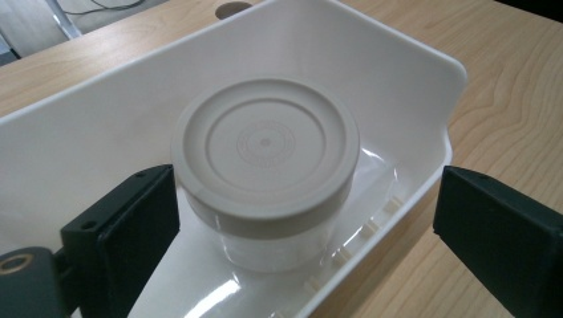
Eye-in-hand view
Would a 4.1 cm slot accommodate the round lid seen at (266, 141) widthwise? Return a boolean.
false
Please report the distance between the lens and the white tray seen at (88, 135). Use cm. Just the number.
15.5
What distance is the round lid seen at (266, 141) from the camera at? Use cm. Just the number.
12.8
